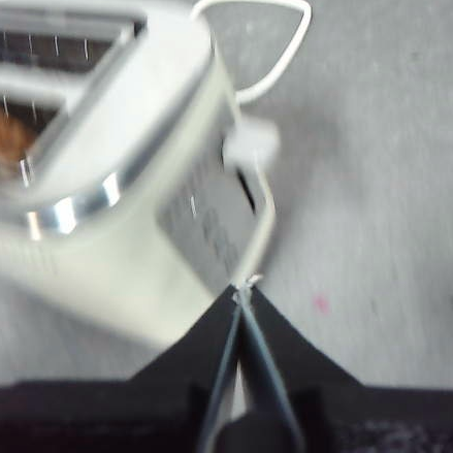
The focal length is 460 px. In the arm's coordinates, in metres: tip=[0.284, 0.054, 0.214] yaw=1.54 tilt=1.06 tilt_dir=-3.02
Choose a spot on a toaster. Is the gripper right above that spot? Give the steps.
Toaster: at (77, 117)
Going straight down, the gripper lands at: (330, 444)
Error right in the image ≈ -0.090 m
Error up in the image ≈ 0.111 m
Image right, in the arm's axes = (cos(yaw), sin(yaw)) = (cos(1.54), sin(1.54)) = (0.031, 1.000)
Image up, in the arm's axes = (-sin(yaw), cos(yaw)) = (-1.000, 0.031)
Move = error right × image right + error up × image up = -0.090 × (0.031, 1.000) + 0.111 × (-1.000, 0.031) = (-0.114, -0.087) m
Goal = tip + move = (0.284, 0.054) + (-0.114, -0.087) = (0.170, -0.033) m
Distance to move = √((-0.114)² + (-0.087)²) = 0.143 m
Lined up (within 0.02 m)? 0.143 ≥ 0.02, so no
